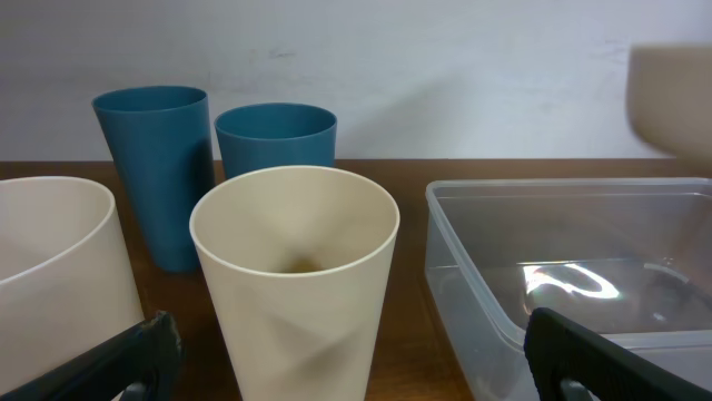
If you stood in front of the camera looking at it, would the blue cup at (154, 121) be on your left?
Answer: No
To tap the blue cup on the edge nearest to the gripper, which edge should the gripper aim for, right or left as seen by the camera?
Answer: Right
